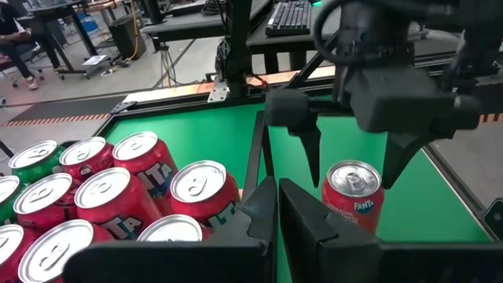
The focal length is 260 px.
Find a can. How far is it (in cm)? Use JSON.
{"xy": [352, 200], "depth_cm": 25.4}
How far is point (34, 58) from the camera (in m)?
4.003
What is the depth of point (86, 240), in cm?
20.5
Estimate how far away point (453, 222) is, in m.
0.339
